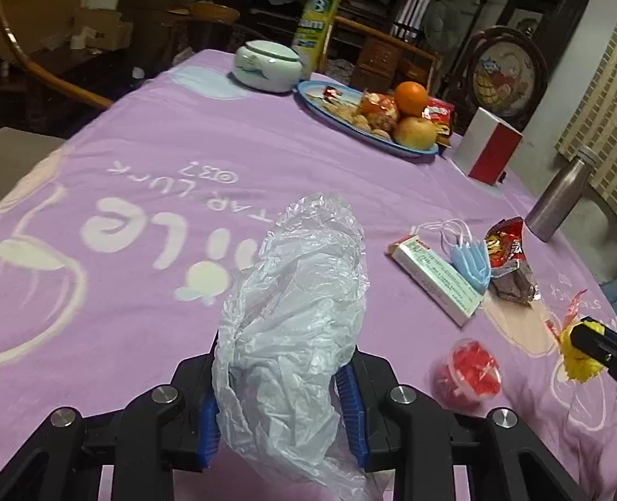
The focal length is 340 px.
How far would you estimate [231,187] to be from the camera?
1.101 ft

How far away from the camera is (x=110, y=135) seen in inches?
12.73

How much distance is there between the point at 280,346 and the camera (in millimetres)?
81

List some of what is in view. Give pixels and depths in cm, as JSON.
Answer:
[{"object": "purple tablecloth", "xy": [151, 155], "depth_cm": 32.7}, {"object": "crumpled plastic bag", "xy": [295, 333], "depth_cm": 8.6}]

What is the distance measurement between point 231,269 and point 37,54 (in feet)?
7.241

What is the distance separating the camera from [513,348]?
0.308 meters

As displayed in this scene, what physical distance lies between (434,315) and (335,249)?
0.226 metres

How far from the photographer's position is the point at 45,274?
0.183 metres

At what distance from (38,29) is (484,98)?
2314 millimetres

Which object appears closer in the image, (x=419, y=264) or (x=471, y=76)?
(x=419, y=264)

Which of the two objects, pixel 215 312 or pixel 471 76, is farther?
pixel 471 76

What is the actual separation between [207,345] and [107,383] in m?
0.069

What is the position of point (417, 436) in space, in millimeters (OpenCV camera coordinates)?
(24, 40, 63)

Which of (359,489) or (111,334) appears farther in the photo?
(111,334)

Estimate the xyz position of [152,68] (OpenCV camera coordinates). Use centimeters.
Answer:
(-103.5, -123.3, 189.1)

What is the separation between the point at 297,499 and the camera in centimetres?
14.5

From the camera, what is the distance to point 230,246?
276mm

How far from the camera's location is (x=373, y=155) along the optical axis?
0.535 metres
